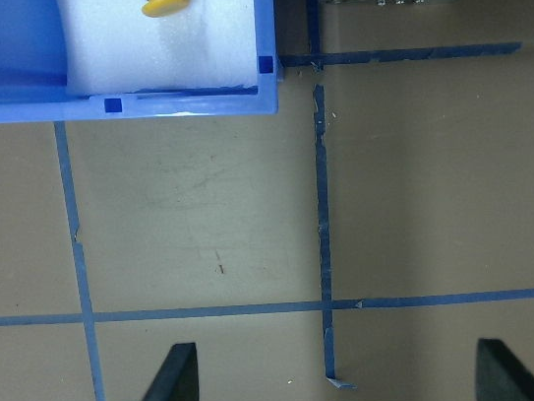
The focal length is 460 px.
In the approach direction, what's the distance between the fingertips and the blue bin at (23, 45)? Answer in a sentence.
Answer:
Moving straight along its axis, the tool tip reaches the level of the blue bin at (23, 45) after 18.7 centimetres.
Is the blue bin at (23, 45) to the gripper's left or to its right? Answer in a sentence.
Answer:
Measured against the claw, the blue bin at (23, 45) lies left.
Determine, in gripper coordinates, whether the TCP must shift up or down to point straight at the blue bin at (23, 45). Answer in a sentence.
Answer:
For pointing at the blue bin at (23, 45), the required vertical shift in the gripper's frame is up.
